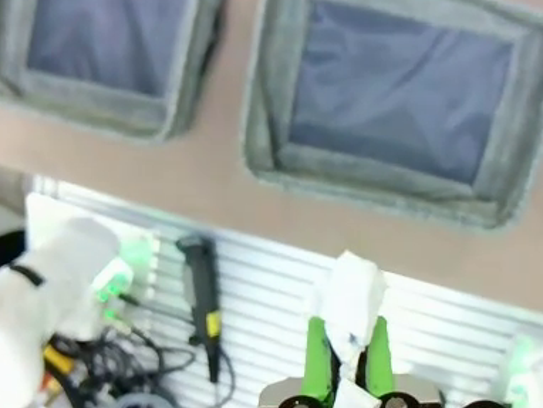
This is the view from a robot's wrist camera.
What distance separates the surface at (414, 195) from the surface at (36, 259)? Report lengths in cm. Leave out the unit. 53.0
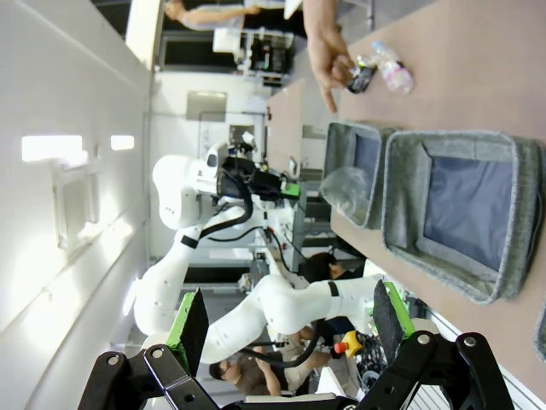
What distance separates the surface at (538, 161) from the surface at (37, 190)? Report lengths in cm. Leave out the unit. 257.0
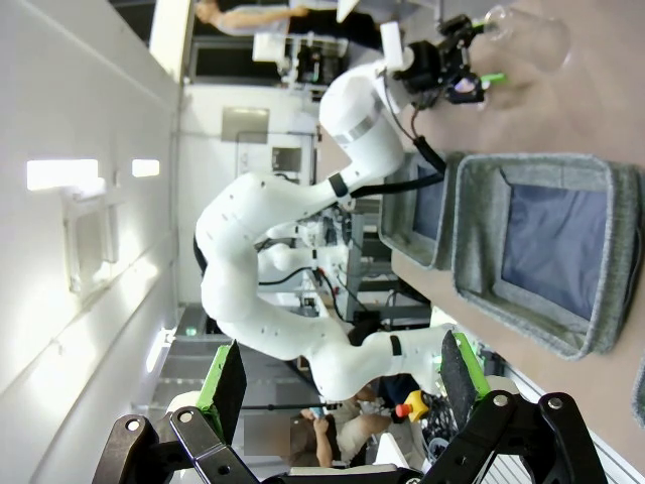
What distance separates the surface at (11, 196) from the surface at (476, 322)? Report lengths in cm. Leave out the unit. 215.7
